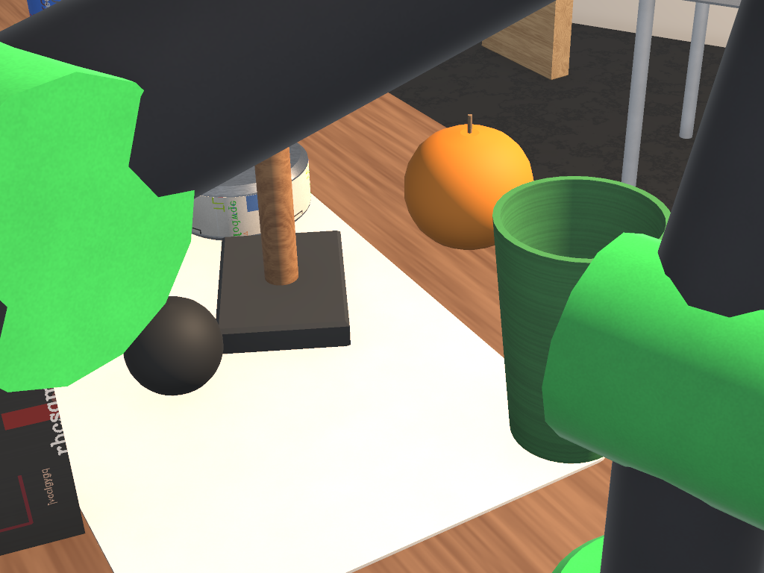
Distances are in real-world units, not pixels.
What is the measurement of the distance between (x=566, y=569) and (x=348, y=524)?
4.05 inches

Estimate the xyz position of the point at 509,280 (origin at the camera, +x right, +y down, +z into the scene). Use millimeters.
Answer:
(50, -2, 453)

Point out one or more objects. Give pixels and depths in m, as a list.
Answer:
- ball (177, 348): 0.510 m

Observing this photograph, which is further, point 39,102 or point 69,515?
point 69,515

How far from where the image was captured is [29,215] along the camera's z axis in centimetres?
21.7

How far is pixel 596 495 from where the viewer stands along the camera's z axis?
1.565 feet

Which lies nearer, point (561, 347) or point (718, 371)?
point (718, 371)

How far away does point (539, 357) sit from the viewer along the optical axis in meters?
0.462

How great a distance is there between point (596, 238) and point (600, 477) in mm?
101

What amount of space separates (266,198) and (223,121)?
0.327m

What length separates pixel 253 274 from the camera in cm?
59.9

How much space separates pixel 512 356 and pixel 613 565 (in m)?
0.134

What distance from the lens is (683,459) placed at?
0.999ft

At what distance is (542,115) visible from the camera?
2.624m

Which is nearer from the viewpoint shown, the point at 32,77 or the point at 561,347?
the point at 32,77

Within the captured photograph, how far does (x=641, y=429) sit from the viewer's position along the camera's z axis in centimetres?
30.8

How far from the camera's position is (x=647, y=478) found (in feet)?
1.070

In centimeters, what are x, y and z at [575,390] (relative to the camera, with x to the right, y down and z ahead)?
(5.3, 2.9, 31.9)
